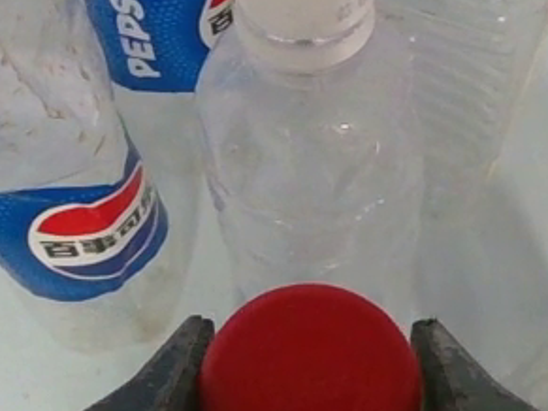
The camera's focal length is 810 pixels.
Operator: Quick one: point (4, 176) or point (547, 142), which is farther out from the camera?
[A] point (4, 176) [B] point (547, 142)
Robot: B
Operator: Need depth of point (347, 166) from the camera.
[A] 63mm [B] 201mm [C] 359mm [D] 112mm
Robot: B
Operator: Identify the one closer to the camera: point (407, 83) or point (202, 191).
[A] point (407, 83) [B] point (202, 191)
Robot: A
